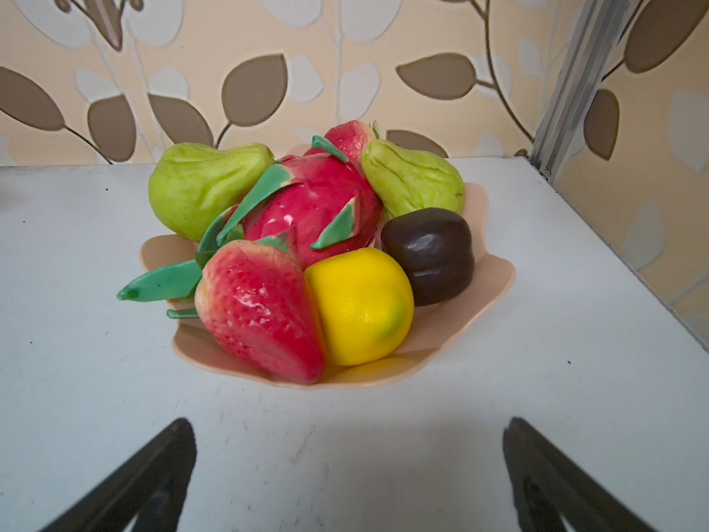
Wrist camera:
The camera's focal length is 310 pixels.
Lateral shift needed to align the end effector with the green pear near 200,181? It comes to 94 mm left.
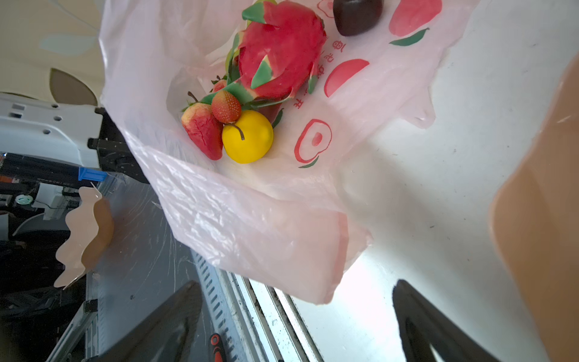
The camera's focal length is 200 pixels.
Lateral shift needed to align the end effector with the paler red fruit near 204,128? It comes to 115 mm left.
